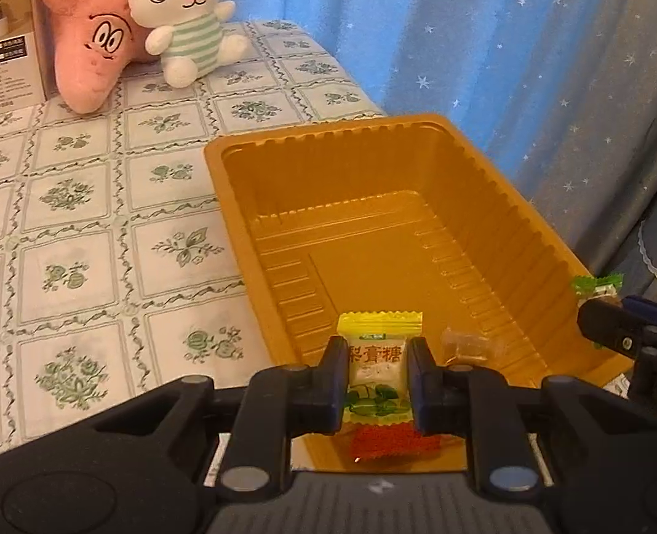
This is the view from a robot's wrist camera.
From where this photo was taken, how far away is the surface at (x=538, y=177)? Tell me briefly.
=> Its depth is about 1.072 m.
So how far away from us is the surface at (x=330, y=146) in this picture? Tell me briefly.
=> Close to 0.358 m.
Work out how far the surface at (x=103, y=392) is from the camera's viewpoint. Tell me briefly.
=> Estimated at 0.256 m.
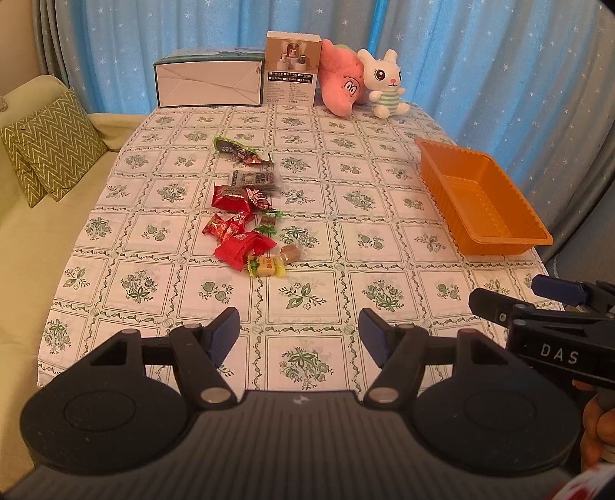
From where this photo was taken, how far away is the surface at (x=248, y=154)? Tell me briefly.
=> Its depth is about 0.472 m.
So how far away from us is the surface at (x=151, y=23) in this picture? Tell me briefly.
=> Close to 0.747 m.
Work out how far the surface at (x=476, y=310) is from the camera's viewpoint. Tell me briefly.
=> Estimated at 0.168 m.
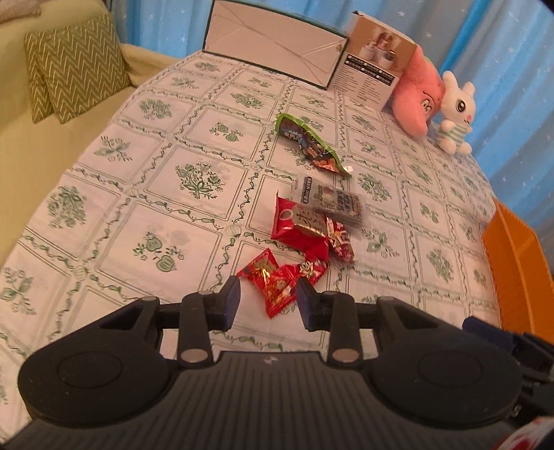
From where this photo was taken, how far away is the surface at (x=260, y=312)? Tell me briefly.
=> Its depth is about 0.185 m.
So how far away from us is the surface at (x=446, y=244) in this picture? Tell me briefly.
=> Close to 0.297 m.
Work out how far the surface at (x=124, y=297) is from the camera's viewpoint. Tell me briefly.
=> Estimated at 0.160 m.
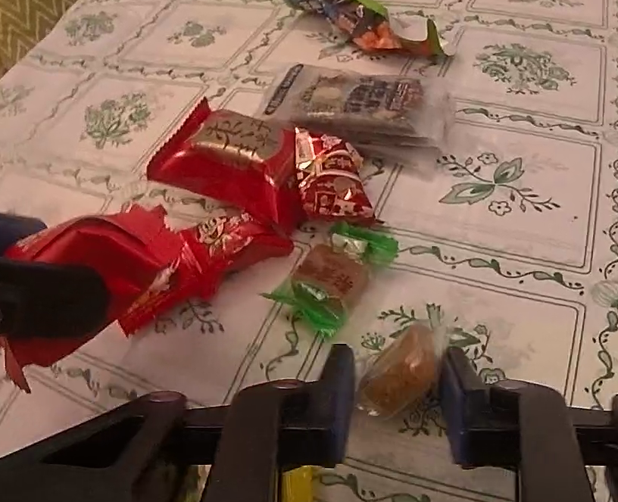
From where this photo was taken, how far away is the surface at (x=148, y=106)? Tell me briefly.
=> Its depth is about 0.293 m.
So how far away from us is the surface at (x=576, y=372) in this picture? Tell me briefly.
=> Close to 0.160 m.
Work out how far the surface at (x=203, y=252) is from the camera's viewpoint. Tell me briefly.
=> Estimated at 0.197 m.
